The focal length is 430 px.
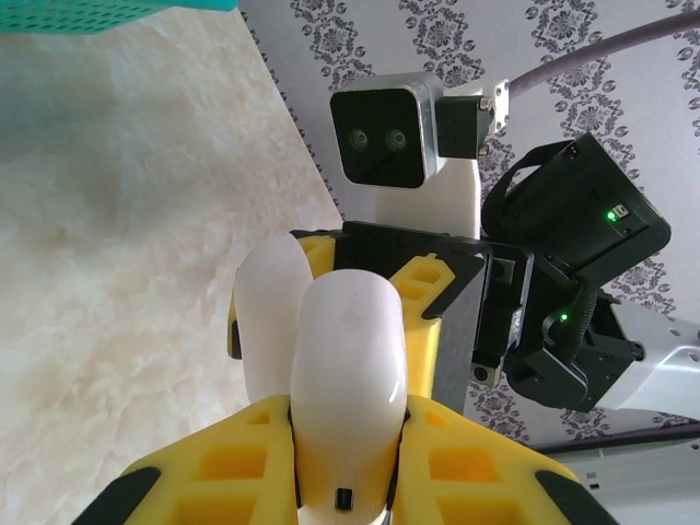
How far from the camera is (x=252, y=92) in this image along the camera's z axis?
1.620 feet

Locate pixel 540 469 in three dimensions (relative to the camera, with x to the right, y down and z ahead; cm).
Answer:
(2.9, 3.0, 6.2)

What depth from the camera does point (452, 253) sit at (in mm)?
156

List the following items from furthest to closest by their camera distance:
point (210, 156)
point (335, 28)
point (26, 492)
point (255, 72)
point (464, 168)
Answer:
point (335, 28) → point (255, 72) → point (210, 156) → point (26, 492) → point (464, 168)

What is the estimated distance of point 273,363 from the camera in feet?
0.38

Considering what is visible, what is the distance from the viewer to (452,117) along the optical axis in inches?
6.22

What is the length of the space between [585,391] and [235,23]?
522 millimetres

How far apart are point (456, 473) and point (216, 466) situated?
39mm

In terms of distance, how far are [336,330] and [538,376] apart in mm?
215

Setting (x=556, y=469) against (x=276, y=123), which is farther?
(x=276, y=123)

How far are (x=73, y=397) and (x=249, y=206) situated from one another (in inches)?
9.46

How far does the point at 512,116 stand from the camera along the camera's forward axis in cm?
56.8

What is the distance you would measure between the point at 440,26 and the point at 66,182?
0.49 meters

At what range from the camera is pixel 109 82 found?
312mm

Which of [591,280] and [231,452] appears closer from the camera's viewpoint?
[231,452]

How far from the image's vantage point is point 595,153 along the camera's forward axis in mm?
201

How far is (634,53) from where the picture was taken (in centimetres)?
50.1

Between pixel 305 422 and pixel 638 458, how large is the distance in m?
0.45

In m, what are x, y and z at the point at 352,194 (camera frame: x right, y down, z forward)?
(0.016, -0.113, 0.676)

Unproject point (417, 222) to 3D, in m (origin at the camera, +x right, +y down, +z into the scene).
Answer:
(0.033, -0.019, 0.193)

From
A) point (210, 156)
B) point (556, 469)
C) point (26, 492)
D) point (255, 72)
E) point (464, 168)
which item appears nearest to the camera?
point (556, 469)

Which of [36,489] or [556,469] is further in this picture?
[36,489]

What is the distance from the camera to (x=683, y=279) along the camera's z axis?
0.58 metres
